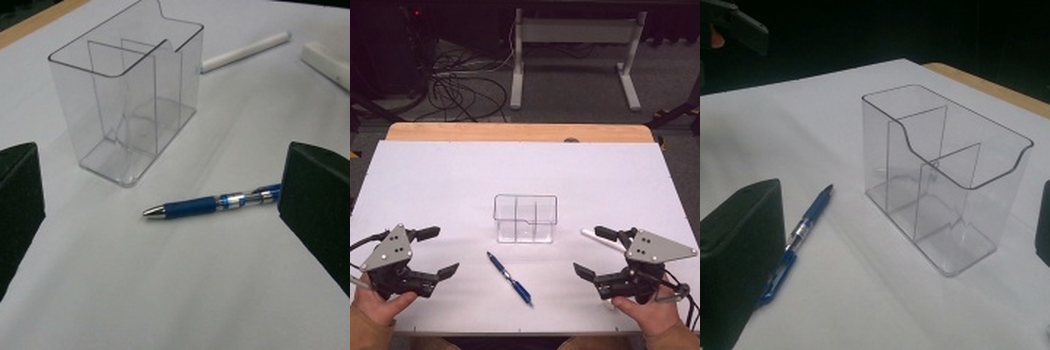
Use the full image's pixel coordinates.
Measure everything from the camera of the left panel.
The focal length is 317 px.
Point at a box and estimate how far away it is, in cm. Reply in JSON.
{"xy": [130, 93], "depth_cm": 20.6}
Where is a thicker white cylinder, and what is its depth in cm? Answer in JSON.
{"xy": [337, 67], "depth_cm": 33.2}
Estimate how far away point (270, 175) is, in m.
0.26
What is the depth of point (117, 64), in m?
0.24
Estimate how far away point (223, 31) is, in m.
0.45
